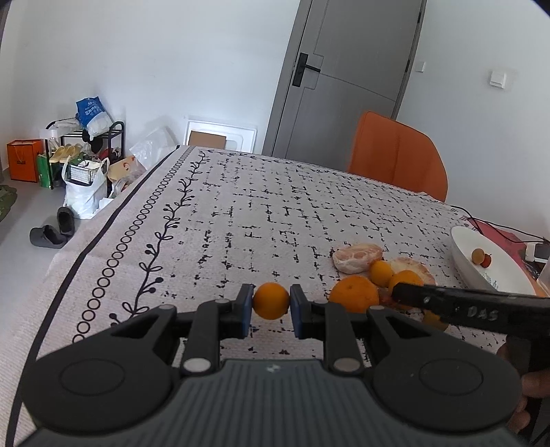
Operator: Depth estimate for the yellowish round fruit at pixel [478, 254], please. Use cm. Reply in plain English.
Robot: The depth is 32.1 centimetres.
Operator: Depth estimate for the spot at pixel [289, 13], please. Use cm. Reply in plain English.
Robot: It's roughly 118.0 centimetres from the lens.
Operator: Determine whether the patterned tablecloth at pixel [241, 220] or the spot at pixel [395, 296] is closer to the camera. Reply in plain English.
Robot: The spot at pixel [395, 296] is closer.
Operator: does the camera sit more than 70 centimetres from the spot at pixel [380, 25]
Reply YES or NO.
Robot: YES.
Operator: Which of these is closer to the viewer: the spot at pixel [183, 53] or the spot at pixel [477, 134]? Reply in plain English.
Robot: The spot at pixel [477, 134] is in front.
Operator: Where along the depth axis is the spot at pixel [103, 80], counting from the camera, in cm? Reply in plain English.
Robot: Around 125.4 centimetres.
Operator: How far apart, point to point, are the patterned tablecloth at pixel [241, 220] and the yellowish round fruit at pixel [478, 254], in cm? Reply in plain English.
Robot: Roughly 38.1 centimetres.
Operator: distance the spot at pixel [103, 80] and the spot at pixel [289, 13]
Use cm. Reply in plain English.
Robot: roughly 131.8 centimetres
